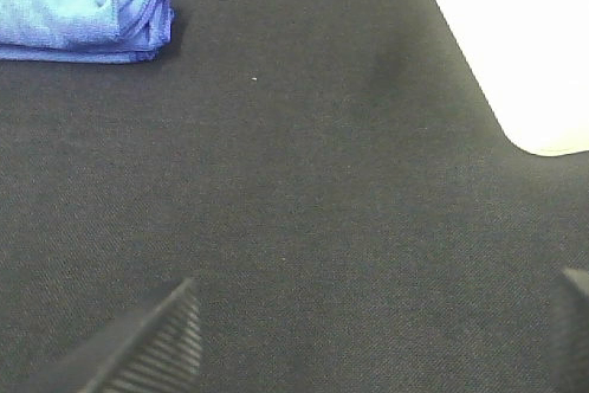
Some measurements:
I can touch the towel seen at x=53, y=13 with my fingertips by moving 231 mm left, 18 mm up and 364 mm forward.
